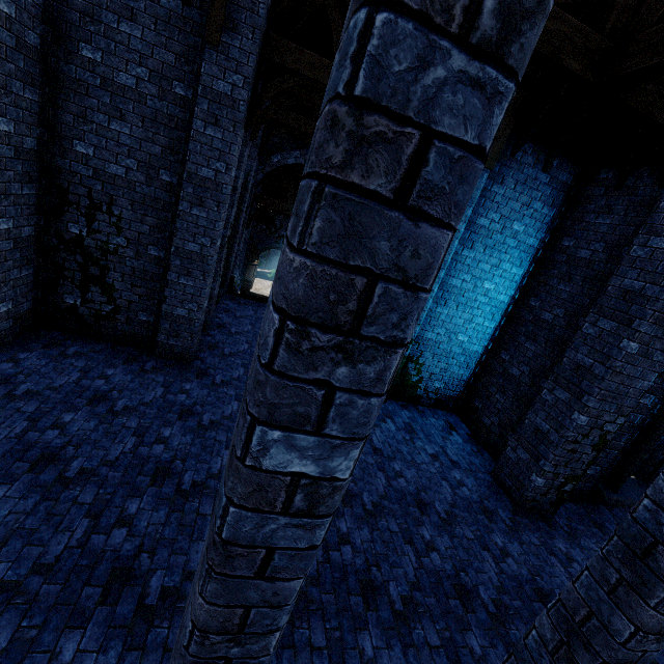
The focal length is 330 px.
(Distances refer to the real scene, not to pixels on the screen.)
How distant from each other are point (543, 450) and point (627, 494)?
10.4 feet

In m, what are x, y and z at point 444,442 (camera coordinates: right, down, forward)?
(2.88, 2.83, 8.50)

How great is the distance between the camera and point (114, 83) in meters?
5.98

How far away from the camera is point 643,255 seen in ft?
19.1

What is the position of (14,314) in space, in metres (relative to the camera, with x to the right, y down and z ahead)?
(-6.22, -0.33, 6.49)

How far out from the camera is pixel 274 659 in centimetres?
344

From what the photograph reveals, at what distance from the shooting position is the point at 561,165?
308 inches

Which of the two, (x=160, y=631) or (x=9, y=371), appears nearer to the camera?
(x=160, y=631)

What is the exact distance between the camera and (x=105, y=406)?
19.2 ft

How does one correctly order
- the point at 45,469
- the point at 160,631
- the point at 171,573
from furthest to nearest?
1. the point at 45,469
2. the point at 171,573
3. the point at 160,631

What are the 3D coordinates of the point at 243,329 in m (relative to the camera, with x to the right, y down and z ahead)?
(-2.89, -0.08, 10.82)

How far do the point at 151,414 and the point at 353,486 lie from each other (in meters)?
3.89

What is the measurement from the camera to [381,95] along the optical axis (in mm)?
844

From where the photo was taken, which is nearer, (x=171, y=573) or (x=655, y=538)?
(x=655, y=538)

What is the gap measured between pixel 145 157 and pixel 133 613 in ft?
23.6

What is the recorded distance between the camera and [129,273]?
7.24m

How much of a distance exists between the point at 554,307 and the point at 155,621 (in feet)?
29.7

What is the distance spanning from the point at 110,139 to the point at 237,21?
3.13 m

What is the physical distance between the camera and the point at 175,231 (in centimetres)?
682

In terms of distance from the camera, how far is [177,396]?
672cm

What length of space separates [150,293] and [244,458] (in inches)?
291

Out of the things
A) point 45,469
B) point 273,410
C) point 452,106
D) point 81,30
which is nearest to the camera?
point 452,106
